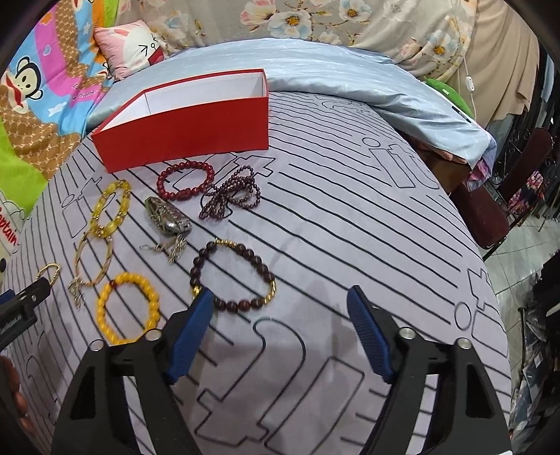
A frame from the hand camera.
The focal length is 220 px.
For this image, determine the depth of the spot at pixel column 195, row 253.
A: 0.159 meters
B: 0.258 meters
A
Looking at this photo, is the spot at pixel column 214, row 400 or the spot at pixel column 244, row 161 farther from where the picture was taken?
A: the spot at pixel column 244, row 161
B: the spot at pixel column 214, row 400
A
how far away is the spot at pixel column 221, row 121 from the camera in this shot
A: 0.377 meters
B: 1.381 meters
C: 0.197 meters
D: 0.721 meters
C
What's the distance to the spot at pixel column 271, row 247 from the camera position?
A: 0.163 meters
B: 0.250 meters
A
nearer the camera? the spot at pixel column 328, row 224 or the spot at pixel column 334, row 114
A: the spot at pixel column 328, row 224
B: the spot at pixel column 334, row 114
A
